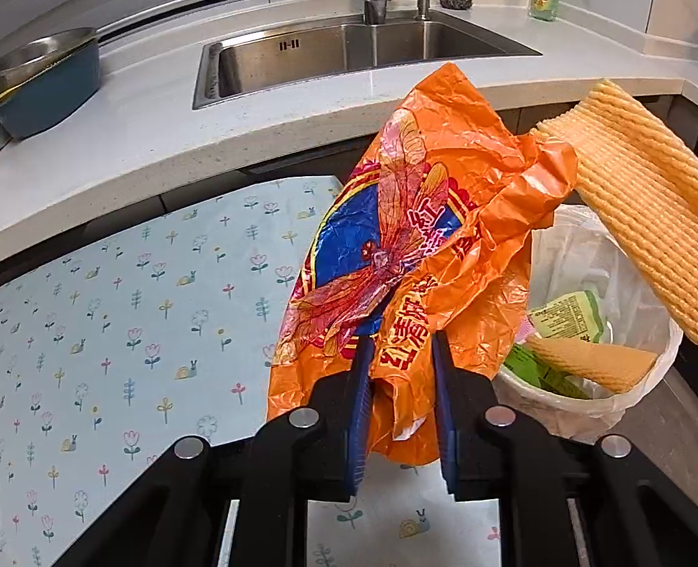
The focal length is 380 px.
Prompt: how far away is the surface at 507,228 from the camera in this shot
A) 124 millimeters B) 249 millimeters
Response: A)

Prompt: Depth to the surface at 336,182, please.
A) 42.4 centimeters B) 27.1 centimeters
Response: A)

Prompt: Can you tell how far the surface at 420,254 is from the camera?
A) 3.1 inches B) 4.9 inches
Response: B)

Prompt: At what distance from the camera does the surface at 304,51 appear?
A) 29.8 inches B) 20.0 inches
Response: A)

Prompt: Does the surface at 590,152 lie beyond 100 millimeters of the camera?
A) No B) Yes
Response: B)

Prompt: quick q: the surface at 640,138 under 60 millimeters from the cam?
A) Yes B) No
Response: B)

